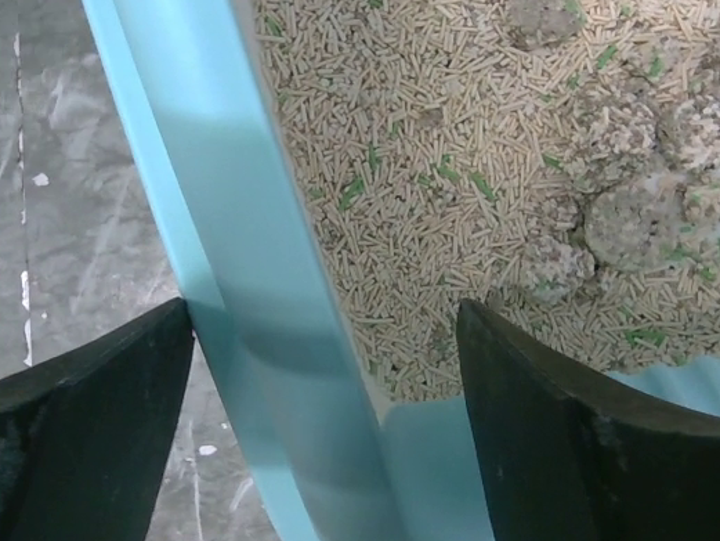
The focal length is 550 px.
The depth of pixel x=152, y=439 is 11.8 cm.
The depth of the teal wall @ x=237, y=260 is 10.9 cm.
The depth of pixel x=105, y=526 is 9.6 cm.
The depth of pixel x=17, y=483 is 7.0 cm.
The depth of pixel x=60, y=121 is 22.4 cm.
The depth of pixel x=329, y=118 is 21.1 cm.
The camera sees pixel x=317, y=170 at a depth of 21.6 cm.
Pixel x=297, y=148 appears at a camera distance of 21.5 cm.
